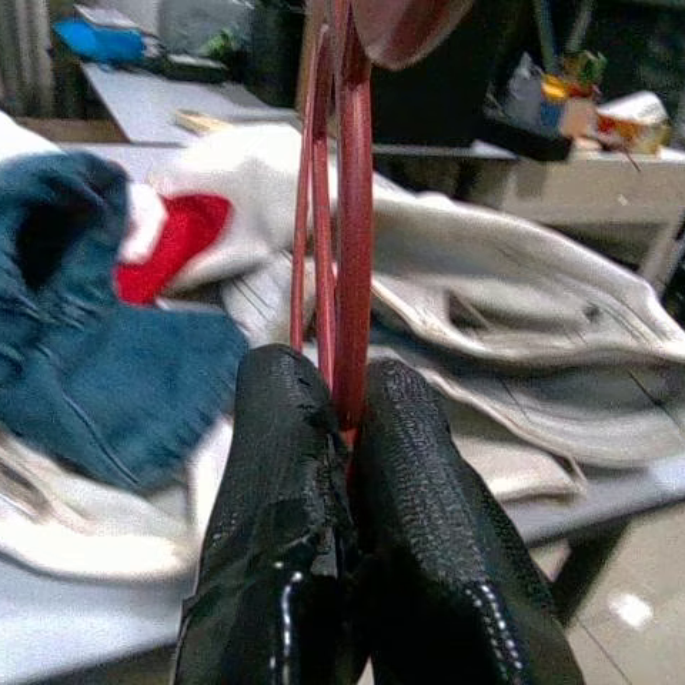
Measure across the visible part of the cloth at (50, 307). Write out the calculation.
Real span ≈ 12.4 cm
Endpoints: (0, 423), (112, 166)
Apparent span = sqrt((112 - 0)^2 + (423 - 166)^2) = 280 px
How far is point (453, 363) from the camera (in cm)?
29.3
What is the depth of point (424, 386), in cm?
8.2
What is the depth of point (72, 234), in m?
0.27
